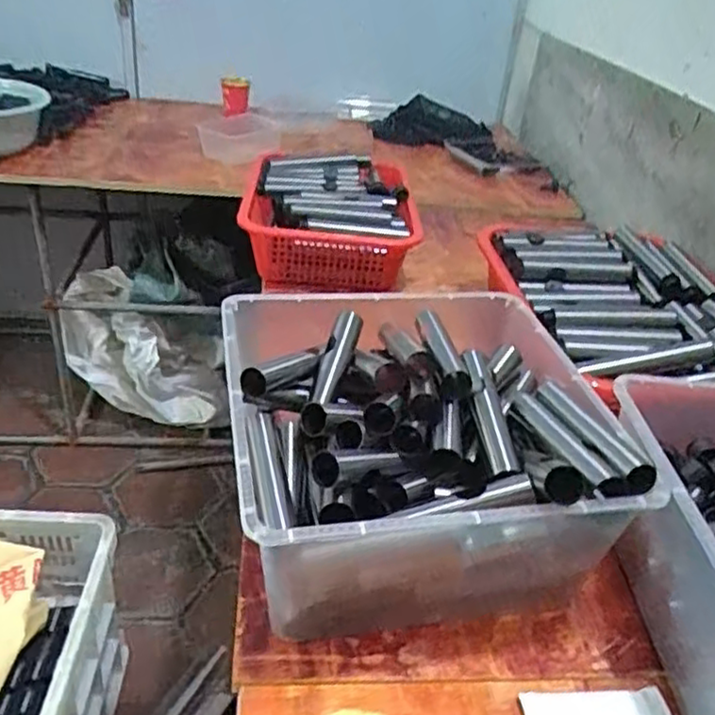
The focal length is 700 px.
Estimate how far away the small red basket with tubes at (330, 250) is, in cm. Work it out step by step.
Edge pixels: (237, 222), (421, 223)
Real size ~ 27.9 cm
Size in the image = sqrt((421 - 237)**2 + (223 - 222)**2) = 184 px
Distance = focal length * real size / size in the image = 700 * 27.9 / 184 = 106.1 cm
